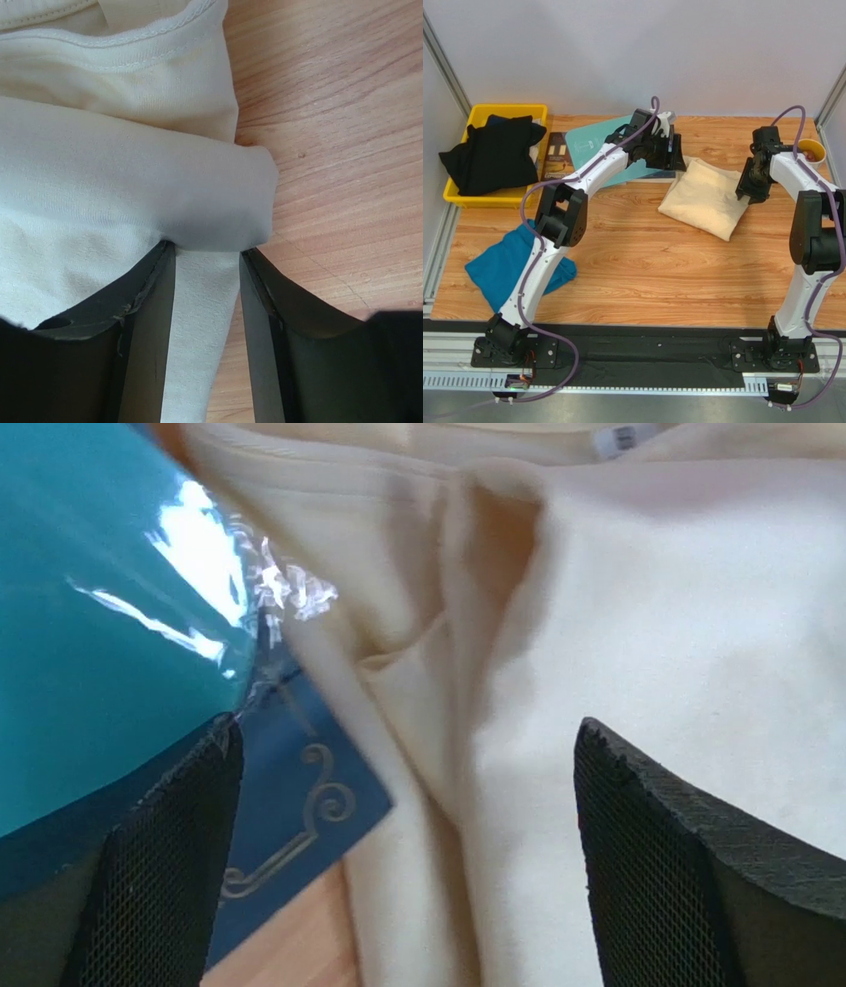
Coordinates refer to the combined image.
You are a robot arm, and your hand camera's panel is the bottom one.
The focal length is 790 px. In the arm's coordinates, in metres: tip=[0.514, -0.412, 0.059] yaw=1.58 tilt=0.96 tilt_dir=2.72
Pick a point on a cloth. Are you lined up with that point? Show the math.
Cloth: pixel (716, 612)
Going straight down, the gripper lands at: (358, 724)
Gap right in the picture ≈ 0.083 m
Gap up in the picture ≈ 0.024 m
Picture right, in the arm's axes = (cos(yaw), sin(yaw)) = (cos(1.58), sin(1.58)) = (-0.009, 1.000)
Picture up, in the arm's axes = (-sin(yaw), cos(yaw)) = (-1.000, -0.009)
Move = gap right × picture right + gap up × picture up = 0.083 × (-0.009, 1.000) + 0.024 × (-1.000, -0.009) = (-0.025, 0.083) m
Goal = tip + move = (0.514, -0.412) + (-0.025, 0.083) = (0.489, -0.329) m
Length of the move = √((-0.025)² + 0.083²) = 0.087 m
Lined up (within 0.02 m)? 0.087 ≥ 0.02, so no
